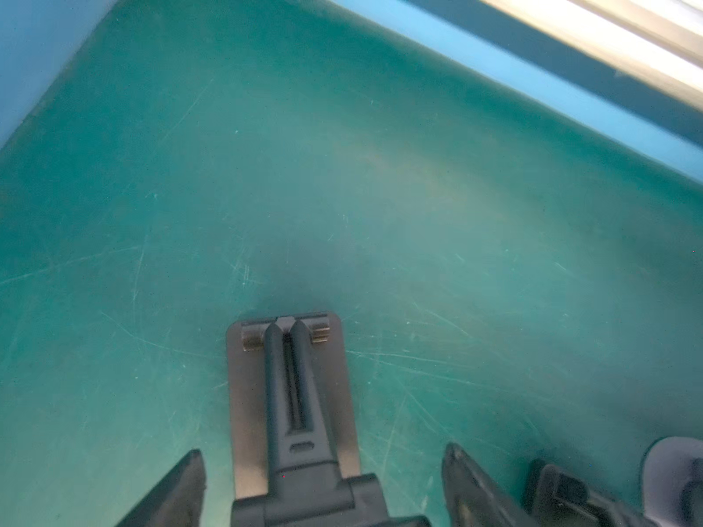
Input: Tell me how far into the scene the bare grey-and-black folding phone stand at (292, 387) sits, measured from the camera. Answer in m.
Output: 0.134
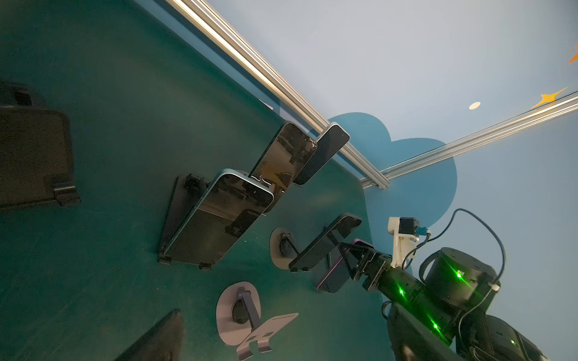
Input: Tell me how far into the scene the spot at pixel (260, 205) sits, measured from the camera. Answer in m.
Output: 0.236
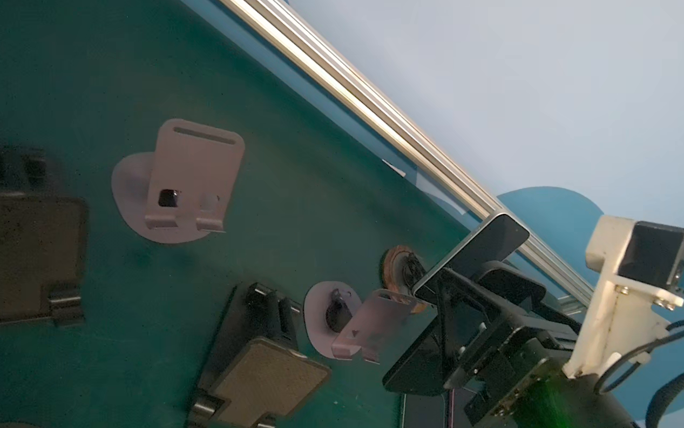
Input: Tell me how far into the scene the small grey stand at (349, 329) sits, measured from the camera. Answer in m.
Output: 0.343
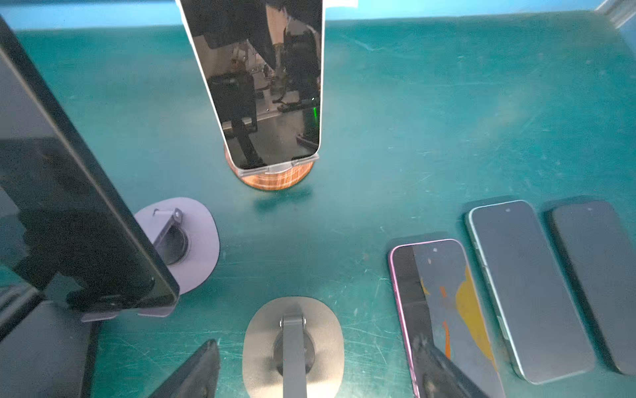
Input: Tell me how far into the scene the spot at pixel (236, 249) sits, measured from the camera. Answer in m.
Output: 0.202
